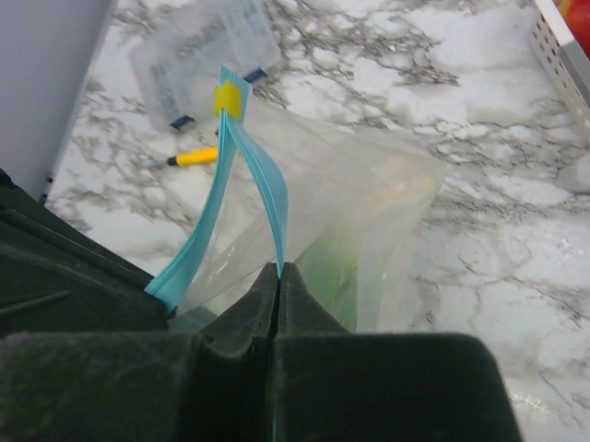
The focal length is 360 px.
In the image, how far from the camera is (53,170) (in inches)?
24.40

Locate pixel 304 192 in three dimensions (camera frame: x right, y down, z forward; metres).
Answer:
(0.008, -0.034, 0.407)

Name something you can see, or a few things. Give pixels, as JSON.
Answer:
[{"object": "yellow slider", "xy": [229, 98]}, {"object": "clear packet", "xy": [198, 60]}]

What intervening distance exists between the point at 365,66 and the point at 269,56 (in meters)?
0.118

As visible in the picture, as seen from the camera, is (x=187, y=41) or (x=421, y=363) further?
(x=187, y=41)

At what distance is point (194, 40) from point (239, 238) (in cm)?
27.7

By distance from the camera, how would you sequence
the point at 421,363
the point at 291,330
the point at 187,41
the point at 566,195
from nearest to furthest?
the point at 421,363 < the point at 291,330 < the point at 566,195 < the point at 187,41

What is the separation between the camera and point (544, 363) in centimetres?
36.3

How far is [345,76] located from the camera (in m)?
0.448

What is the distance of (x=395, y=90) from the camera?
42.7 cm

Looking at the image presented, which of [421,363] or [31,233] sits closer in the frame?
[421,363]

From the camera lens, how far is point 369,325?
0.411m

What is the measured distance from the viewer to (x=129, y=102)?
0.561 m

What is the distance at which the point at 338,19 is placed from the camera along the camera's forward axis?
1.494 feet

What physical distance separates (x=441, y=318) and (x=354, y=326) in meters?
0.096

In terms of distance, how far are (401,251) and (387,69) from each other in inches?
8.59

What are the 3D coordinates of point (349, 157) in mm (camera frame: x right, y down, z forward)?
(61, -75, 420)

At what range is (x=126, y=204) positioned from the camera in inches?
21.71
